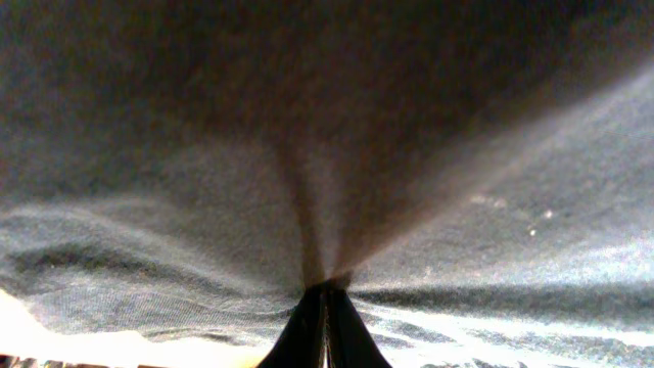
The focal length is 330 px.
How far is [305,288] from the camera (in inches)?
4.12

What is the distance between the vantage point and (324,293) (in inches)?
3.83
